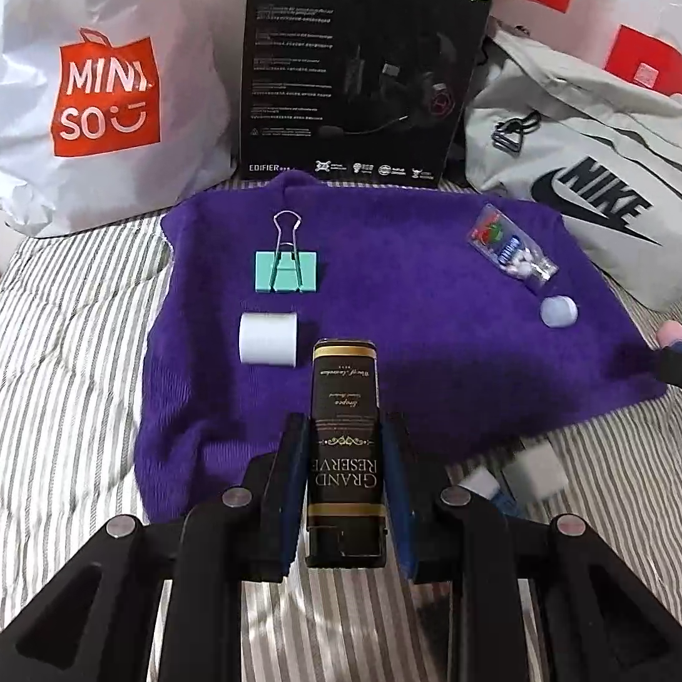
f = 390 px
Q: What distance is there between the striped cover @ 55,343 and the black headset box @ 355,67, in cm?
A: 32 cm.
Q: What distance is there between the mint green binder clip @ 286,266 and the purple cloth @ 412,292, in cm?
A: 9 cm.
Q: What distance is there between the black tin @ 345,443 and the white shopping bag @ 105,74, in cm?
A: 26 cm.
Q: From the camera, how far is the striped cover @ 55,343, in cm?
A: 21 cm.
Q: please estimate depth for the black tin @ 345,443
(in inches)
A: 4 in.
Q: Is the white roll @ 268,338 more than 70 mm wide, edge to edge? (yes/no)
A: No.
